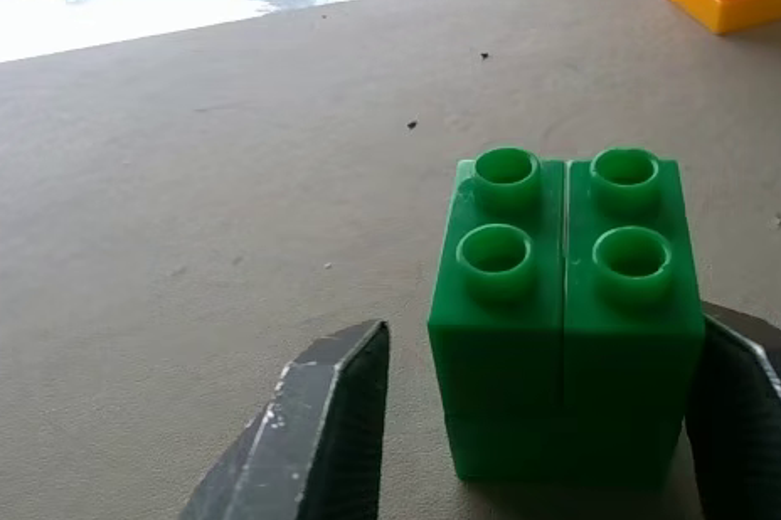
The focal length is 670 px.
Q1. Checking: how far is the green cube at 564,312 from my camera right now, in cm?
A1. Estimated at 8.1 cm.

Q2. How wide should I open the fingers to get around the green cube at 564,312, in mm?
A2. Something like 33 mm.

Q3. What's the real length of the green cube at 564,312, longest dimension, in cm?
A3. I make the green cube at 564,312 about 4.8 cm.

